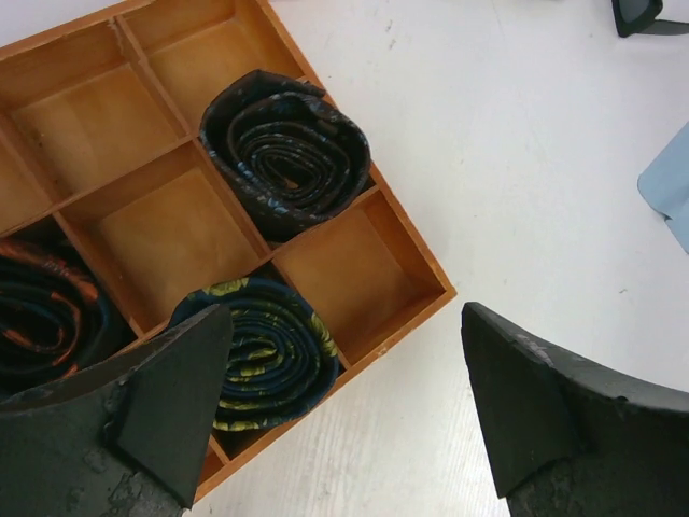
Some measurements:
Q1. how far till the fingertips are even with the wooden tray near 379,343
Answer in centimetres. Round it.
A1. Close to 5 cm.

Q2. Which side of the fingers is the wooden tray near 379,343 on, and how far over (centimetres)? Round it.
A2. It's 2 cm to the right.

